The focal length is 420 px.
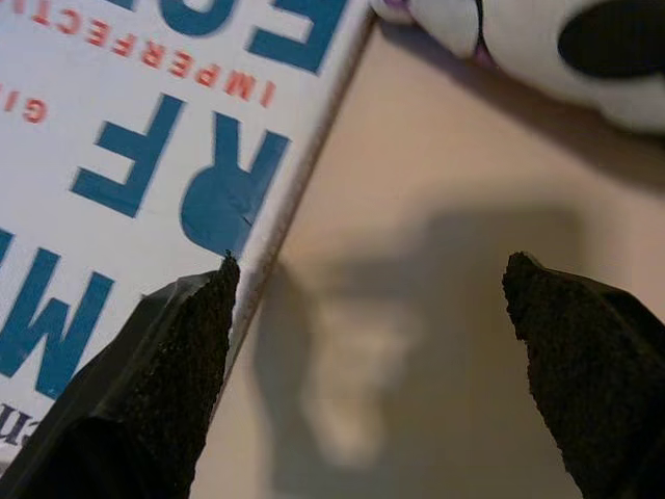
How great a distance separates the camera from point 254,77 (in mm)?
124

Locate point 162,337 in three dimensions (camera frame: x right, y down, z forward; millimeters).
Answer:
(-27, 15, 67)

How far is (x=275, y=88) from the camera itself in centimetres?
12.3

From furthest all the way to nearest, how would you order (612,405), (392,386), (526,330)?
(392,386) > (526,330) > (612,405)

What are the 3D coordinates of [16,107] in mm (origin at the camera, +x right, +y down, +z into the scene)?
(-99, -43, 130)

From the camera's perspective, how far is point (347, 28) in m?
0.12

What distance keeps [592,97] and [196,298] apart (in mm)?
96

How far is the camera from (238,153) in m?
0.12

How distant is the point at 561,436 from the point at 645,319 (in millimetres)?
27

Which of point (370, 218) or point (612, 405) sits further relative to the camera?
point (370, 218)

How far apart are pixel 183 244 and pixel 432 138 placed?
0.264 ft

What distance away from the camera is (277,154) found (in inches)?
4.84

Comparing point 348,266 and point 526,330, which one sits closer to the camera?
point 526,330

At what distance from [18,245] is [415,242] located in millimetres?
119

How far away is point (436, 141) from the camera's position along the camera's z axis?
126mm

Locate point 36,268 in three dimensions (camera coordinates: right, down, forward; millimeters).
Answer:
(-89, 7, 125)

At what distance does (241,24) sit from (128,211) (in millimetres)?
66

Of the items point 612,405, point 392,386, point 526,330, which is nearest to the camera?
point 612,405

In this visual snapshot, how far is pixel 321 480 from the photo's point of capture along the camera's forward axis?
0.12m

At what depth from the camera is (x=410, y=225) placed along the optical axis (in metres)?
0.12

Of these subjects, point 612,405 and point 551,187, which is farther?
point 551,187

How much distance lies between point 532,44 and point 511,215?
47 mm

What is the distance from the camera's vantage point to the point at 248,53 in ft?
0.41
